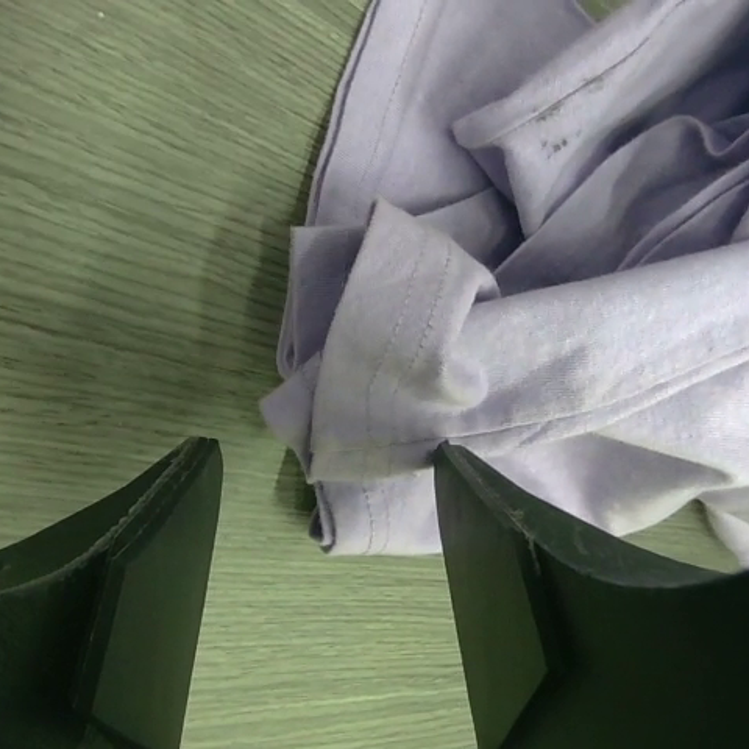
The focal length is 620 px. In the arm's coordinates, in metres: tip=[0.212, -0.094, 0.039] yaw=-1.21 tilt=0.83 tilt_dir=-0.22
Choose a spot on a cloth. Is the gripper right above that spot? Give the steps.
Cloth: at (565, 250)
Spot straight below the gripper: (326, 452)
Offset right in the image ≈ 0.080 m
Offset up in the image ≈ 0.048 m
Image right, in the arm's axes = (cos(yaw), sin(yaw)) = (cos(-1.21), sin(-1.21)) = (0.353, -0.936)
Image up, in the arm's axes = (-sin(yaw), cos(yaw)) = (0.936, 0.353)
Move = offset right * image right + offset up * image up = 0.080 * (0.353, -0.936) + 0.048 * (0.936, 0.353) = (0.073, -0.058) m
Target = tip + move = (0.212, -0.094) + (0.073, -0.058) = (0.285, -0.152) m
Distance to move = sqrt(0.073^2 + (-0.058)^2) = 0.093 m
Lined up (within 0.02 m)? 0.093 >= 0.02, so no
